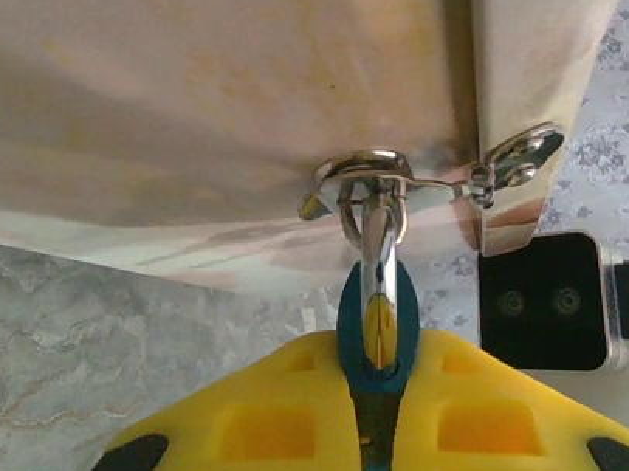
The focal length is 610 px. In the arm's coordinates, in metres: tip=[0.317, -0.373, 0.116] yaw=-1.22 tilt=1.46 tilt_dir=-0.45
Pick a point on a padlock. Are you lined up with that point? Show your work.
Padlock: pixel (380, 240)
Where the gripper would land if lowered straight down: left of the picture
Error right in the picture ≈ -0.018 m (as if seen from straight overhead; perspective puts the point's pixel right of the landing spot)
Error up in the picture ≈ 0.018 m
Picture right, in the arm's axes = (cos(yaw), sin(yaw)) = (cos(-1.22), sin(-1.22)) = (0.344, -0.939)
Picture up, in the arm's axes = (-sin(yaw), cos(yaw)) = (0.939, 0.344)
Move = error right * picture right + error up * picture up = -0.018 * (0.344, -0.939) + 0.018 * (0.939, 0.344) = (0.011, 0.023) m
New position = tip + move = (0.317, -0.373) + (0.011, 0.023) = (0.328, -0.350) m
Length of the move = sqrt(0.011^2 + 0.023^2) = 0.025 m
Lined up (within 0.02 m)? 0.025 >= 0.02, so no
